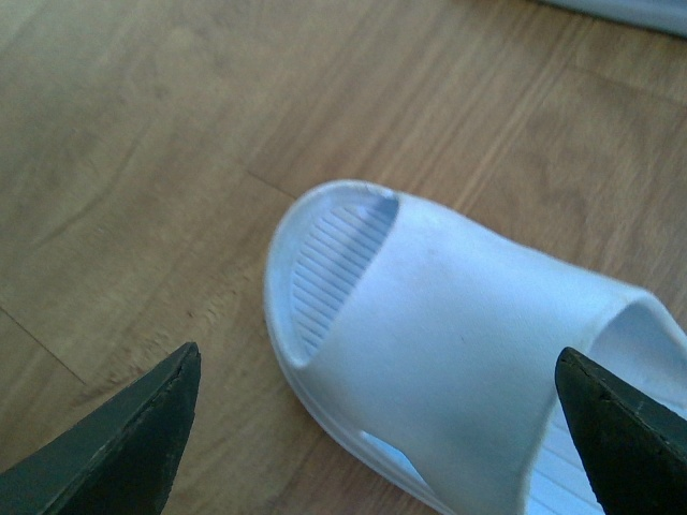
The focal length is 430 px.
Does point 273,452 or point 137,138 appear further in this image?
point 137,138

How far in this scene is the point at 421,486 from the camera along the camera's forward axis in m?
0.154

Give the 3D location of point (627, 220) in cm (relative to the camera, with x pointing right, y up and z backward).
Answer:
(13.0, 1.9, -19.5)

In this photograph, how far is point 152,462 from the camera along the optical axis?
78 mm

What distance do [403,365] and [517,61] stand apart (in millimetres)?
184

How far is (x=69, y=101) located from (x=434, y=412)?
0.313 metres

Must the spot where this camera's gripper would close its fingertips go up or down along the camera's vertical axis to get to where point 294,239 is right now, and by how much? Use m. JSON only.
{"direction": "up", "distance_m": 0.033}

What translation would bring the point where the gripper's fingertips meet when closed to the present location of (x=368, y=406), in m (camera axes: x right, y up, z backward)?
(0.001, -0.029, -0.052)

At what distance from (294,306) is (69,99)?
0.786ft

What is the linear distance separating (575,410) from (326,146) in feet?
0.609

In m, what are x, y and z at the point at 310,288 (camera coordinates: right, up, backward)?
(-0.015, -0.011, -0.189)

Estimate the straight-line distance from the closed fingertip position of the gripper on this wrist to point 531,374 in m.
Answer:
0.050

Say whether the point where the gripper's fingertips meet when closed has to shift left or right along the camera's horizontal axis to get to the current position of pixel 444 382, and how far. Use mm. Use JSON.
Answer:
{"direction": "right", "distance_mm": 24}

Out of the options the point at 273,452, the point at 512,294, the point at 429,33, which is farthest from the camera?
the point at 429,33

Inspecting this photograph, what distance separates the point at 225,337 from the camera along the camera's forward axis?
0.713 ft

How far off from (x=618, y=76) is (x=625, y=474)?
211mm

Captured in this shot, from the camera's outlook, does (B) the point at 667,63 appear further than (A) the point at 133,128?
No

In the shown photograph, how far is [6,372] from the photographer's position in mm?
237

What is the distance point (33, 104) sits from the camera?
299mm

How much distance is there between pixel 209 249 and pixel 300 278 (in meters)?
0.071

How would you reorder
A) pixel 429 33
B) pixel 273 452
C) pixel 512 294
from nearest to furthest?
pixel 512 294 → pixel 273 452 → pixel 429 33

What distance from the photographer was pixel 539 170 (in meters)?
0.210

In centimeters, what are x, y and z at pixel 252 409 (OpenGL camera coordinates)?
(-4.3, -7.0, -20.3)

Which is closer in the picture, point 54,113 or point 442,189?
point 442,189

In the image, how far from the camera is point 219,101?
26.5 centimetres

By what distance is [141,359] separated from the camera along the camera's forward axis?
0.732 feet

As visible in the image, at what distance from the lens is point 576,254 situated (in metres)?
0.195
